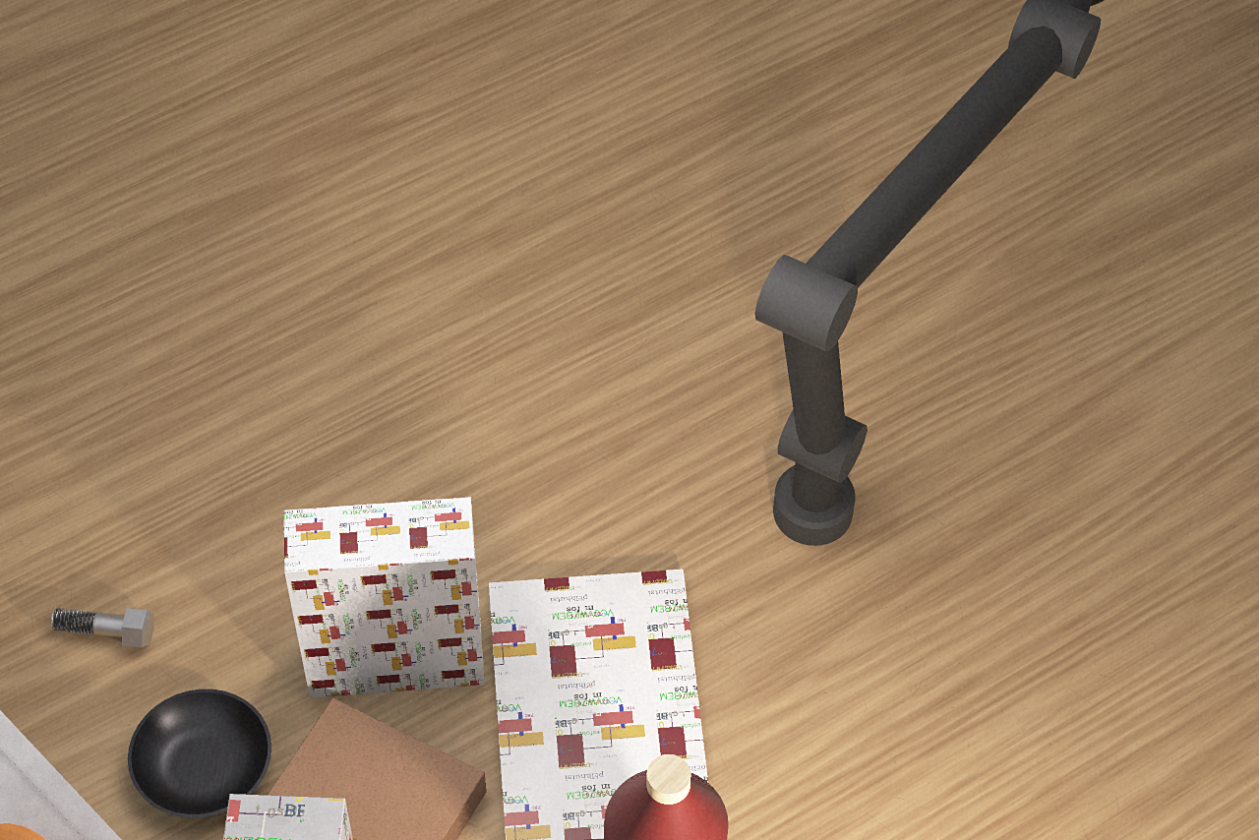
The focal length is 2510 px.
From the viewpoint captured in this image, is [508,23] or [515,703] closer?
[515,703]

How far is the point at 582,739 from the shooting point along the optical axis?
2055mm

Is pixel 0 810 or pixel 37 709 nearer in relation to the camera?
pixel 0 810

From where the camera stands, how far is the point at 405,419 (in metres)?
2.248

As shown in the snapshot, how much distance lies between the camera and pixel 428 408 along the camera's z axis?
2255 millimetres

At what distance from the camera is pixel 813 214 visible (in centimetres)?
238.4

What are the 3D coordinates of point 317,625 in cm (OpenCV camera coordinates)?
(-24.7, 16.2, 199.0)

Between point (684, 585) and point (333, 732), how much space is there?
1.065ft

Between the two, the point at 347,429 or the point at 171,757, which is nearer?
the point at 171,757

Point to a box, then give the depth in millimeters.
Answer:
(385,596), 1963 millimeters

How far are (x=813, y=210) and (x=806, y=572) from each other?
1.316 ft

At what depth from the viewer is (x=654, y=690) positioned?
2081 millimetres

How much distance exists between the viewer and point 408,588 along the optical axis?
1957 mm

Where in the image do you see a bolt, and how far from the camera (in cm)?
(107,625), 209.9 cm

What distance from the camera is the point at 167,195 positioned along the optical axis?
2389 mm

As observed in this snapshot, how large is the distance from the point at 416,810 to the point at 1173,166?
0.986 m

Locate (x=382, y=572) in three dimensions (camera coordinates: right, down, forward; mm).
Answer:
(-190, 118, 1934)

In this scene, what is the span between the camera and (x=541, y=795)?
2.026m

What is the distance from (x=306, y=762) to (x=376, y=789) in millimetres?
62
